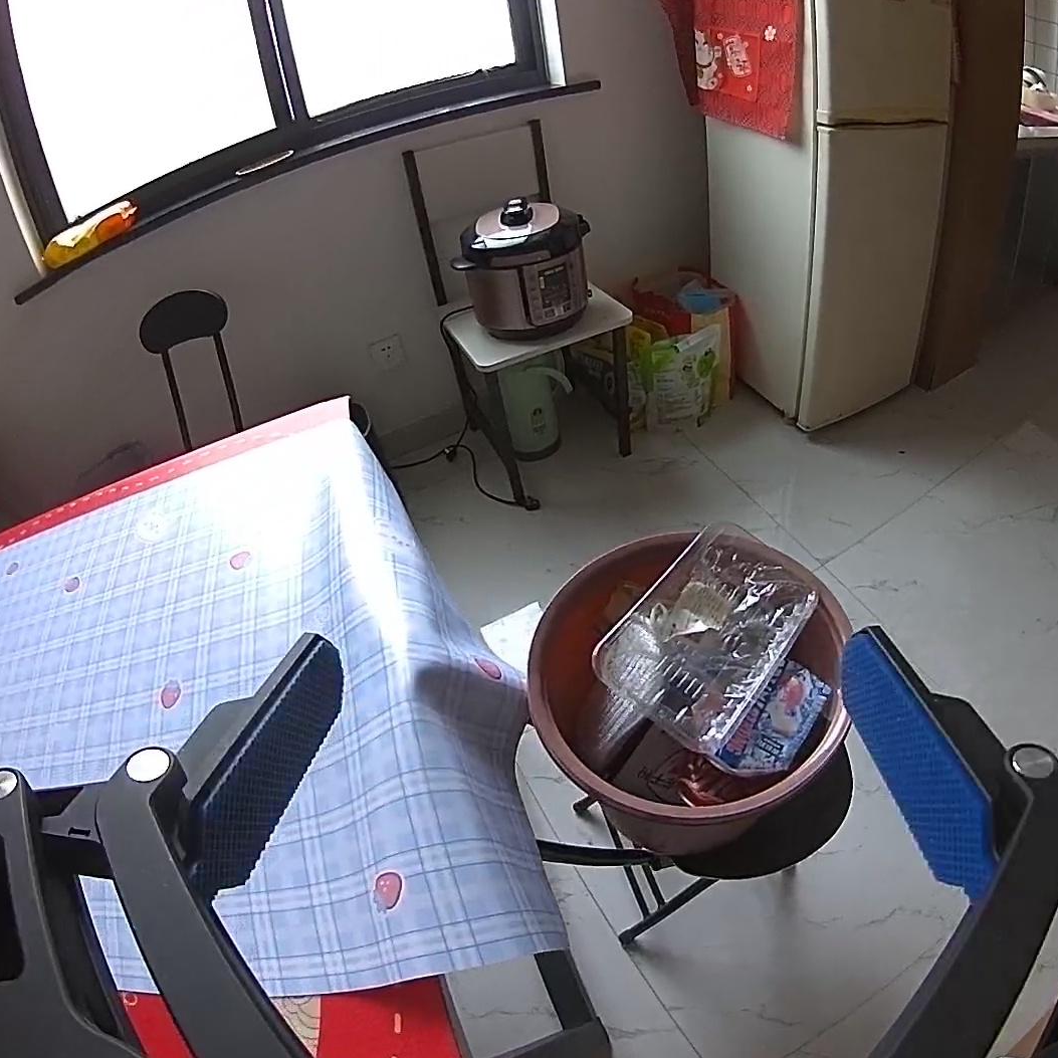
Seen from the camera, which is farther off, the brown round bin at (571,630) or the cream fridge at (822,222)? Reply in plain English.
Ranking the brown round bin at (571,630) and the cream fridge at (822,222) by depth, the farther comes out as the cream fridge.
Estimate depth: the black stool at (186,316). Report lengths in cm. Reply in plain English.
Measured from the camera, the black stool at (186,316) is 111.6cm away.
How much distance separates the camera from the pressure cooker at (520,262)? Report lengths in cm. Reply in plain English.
Seen from the camera, the pressure cooker at (520,262) lies at a depth of 124.1cm.
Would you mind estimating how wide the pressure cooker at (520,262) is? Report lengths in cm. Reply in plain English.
To fit around the pressure cooker at (520,262), the fingers should spread 29.0cm.
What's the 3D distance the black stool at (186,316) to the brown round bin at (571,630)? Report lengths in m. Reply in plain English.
The black stool at (186,316) and the brown round bin at (571,630) are 1.141m apart.
